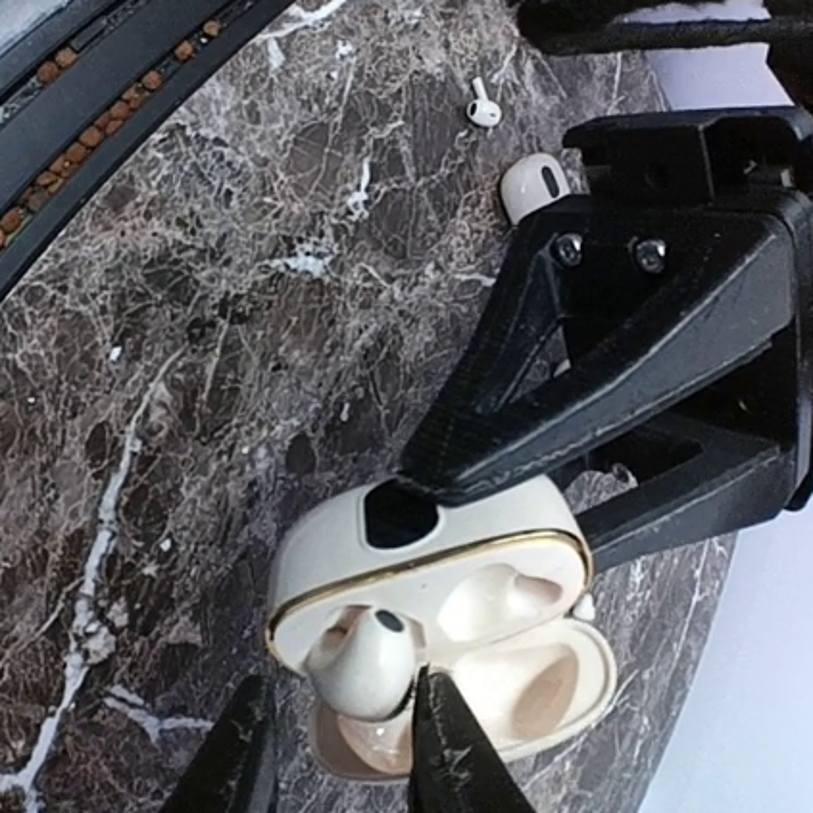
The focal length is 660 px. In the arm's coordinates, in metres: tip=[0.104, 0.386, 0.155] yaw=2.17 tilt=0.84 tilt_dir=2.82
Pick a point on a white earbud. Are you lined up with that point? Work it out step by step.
White earbud: pixel (364, 665)
Spot straight below the gripper: (345, 702)
Error right in the image ≈ 0.001 m
Error up in the image ≈ 0.007 m
Image right, in the arm's axes = (cos(yaw), sin(yaw)) = (cos(2.17), sin(2.17)) = (-0.564, 0.826)
Image up, in the arm's axes = (-sin(yaw), cos(yaw)) = (-0.826, -0.564)
Move = error right * image right + error up * image up = 0.001 * (-0.564, 0.826) + 0.007 * (-0.826, -0.564) = (-0.006, -0.003) m
Target = tip + move = (0.104, 0.386) + (-0.006, -0.003) = (0.098, 0.383) m
Length of the move = sqrt((-0.006)^2 + (-0.003)^2) = 0.007 m
Lined up (within 0.02 m)? 0.007 < 0.02, so yes
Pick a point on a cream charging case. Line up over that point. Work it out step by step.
Cream charging case: pixel (483, 589)
Spot straight below the gripper: (345, 702)
Error right in the image ≈ 0.018 m
Error up in the image ≈ 0.018 m
Image right, in the arm's axes = (cos(yaw), sin(yaw)) = (cos(2.17), sin(2.17)) = (-0.564, 0.826)
Image up, in the arm's axes = (-sin(yaw), cos(yaw)) = (-0.826, -0.564)
Move = error right * image right + error up * image up = 0.018 * (-0.564, 0.826) + 0.018 * (-0.826, -0.564) = (-0.025, 0.005) m
Target = tip + move = (0.104, 0.386) + (-0.025, 0.005) = (0.079, 0.391) m
Length of the move = sqrt((-0.025)^2 + 0.005^2) = 0.025 m
Lined up before moving (within 0.02 m)? 0.025 >= 0.02, so no
